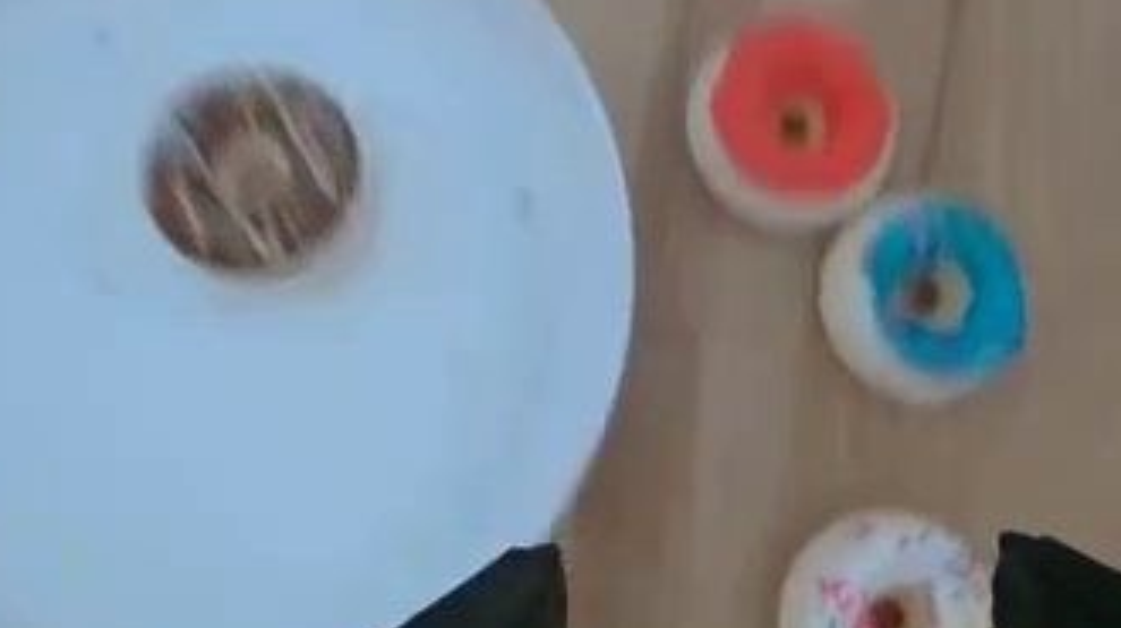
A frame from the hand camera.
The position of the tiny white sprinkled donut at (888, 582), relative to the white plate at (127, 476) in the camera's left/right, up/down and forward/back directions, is 170 mm right, 24 mm down and 1 mm forward.
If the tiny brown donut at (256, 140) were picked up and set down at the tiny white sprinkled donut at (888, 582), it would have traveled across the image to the right.
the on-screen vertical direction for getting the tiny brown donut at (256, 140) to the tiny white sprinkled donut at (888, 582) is down
